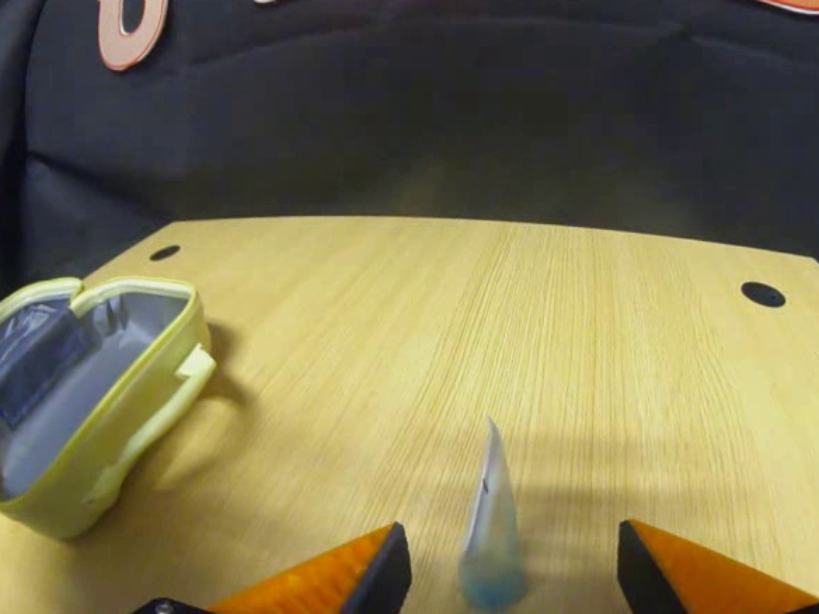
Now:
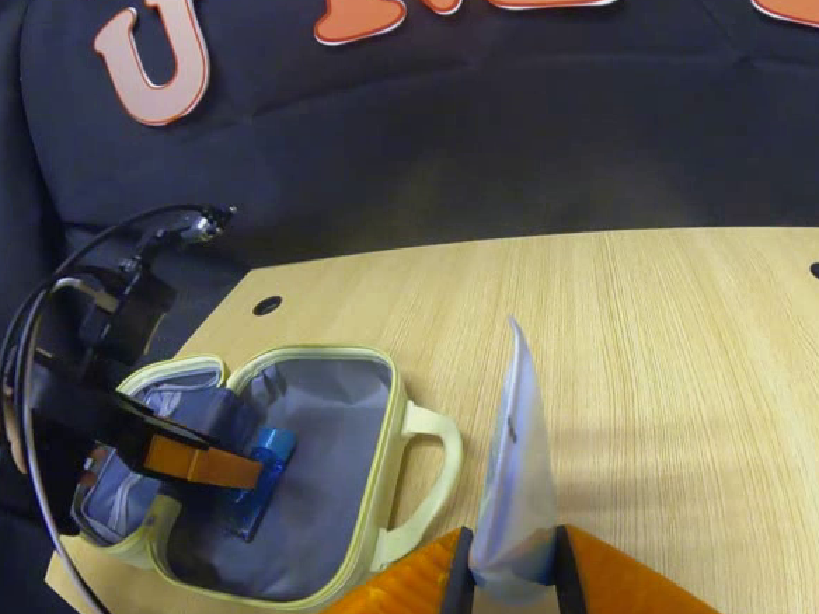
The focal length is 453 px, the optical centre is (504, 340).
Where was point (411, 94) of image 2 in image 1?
[327, 52]
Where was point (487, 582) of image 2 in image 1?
on the gripper
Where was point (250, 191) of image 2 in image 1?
[175, 140]
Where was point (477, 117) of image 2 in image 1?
[385, 79]
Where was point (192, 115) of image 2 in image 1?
[144, 62]
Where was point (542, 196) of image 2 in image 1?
[443, 173]
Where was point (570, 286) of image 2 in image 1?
[445, 268]
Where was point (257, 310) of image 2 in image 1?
[154, 256]
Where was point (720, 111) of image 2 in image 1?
[653, 91]
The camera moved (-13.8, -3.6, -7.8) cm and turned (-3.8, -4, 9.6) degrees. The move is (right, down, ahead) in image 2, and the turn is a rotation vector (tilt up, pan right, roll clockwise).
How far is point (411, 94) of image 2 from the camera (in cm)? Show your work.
In image 1: (327, 52)
Lens distortion: too large to triangulate
Depth ≈ 48.4 cm
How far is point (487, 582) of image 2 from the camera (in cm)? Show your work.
In image 1: it moves with the camera, so can't triangulate
Depth ≈ 11.1 cm
